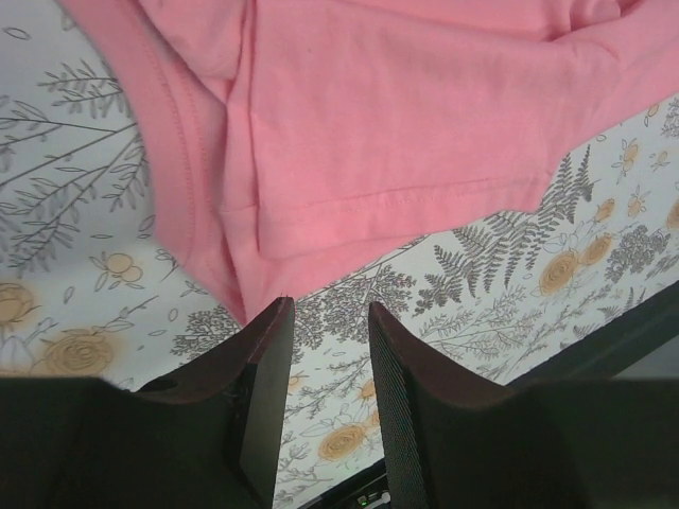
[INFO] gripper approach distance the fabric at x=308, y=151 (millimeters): 62
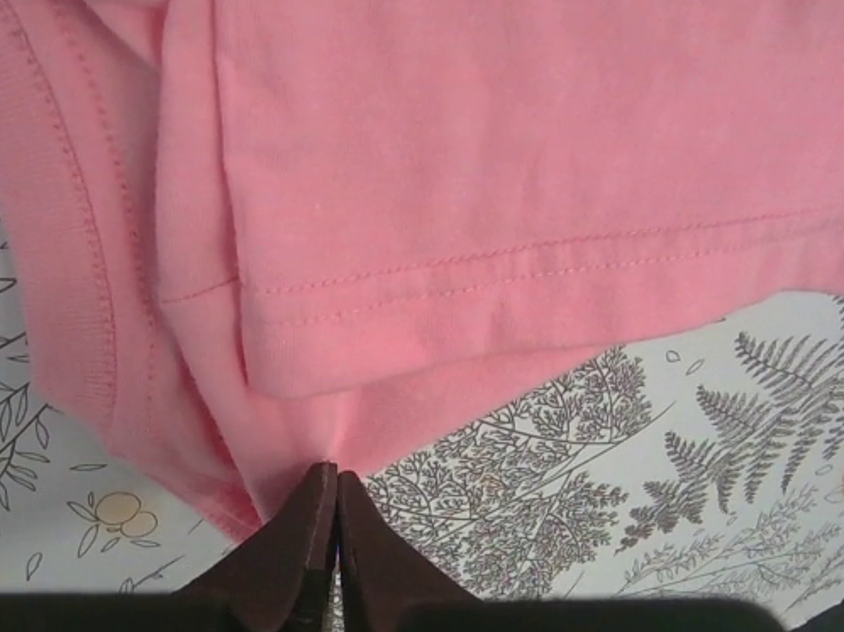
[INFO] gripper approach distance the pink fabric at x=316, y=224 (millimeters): 23
